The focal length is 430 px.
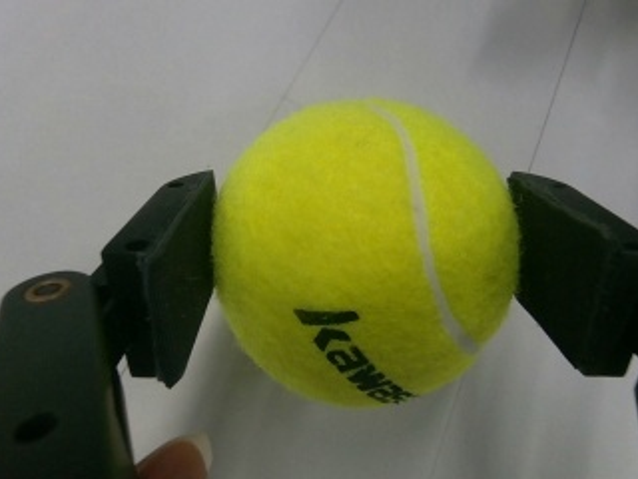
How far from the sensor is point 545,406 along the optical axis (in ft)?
0.440

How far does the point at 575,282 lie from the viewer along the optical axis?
82 mm

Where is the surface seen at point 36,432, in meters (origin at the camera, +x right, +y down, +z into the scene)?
(-0.033, 0.023, 0.051)

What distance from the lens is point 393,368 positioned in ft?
0.269

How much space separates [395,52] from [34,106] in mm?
127

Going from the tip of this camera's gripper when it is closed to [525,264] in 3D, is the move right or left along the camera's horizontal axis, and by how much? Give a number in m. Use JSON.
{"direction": "right", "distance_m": 0.040}

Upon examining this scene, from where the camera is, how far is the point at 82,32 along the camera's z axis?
0.492 ft

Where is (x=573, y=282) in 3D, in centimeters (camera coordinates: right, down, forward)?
(5.0, 0.8, 8.2)

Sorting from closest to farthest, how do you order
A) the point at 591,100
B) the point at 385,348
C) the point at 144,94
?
the point at 385,348, the point at 144,94, the point at 591,100

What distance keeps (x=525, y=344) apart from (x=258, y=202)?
10.5cm

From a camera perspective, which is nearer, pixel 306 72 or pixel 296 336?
pixel 296 336

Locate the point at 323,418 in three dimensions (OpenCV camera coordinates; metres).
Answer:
(0.001, 0.051, 0.124)

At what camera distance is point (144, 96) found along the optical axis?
146 mm

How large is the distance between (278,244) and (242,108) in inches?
3.40

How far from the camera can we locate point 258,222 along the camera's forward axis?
0.271 ft

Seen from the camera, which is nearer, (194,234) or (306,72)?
(194,234)

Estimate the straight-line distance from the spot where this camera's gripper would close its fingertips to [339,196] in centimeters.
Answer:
3.1

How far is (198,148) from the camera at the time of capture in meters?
0.144

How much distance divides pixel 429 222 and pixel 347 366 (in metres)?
0.031

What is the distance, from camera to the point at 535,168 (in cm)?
16.1

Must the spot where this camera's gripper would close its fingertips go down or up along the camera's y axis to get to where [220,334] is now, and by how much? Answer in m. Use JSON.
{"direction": "down", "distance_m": 0.032}

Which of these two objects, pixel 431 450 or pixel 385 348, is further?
pixel 431 450

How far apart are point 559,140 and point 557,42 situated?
0.049m

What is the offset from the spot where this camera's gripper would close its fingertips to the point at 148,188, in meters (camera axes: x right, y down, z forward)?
(-0.061, -0.011, 0.029)

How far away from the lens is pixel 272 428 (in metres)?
0.121

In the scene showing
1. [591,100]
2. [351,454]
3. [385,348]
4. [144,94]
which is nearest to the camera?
[385,348]

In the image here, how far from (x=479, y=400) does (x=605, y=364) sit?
58 mm
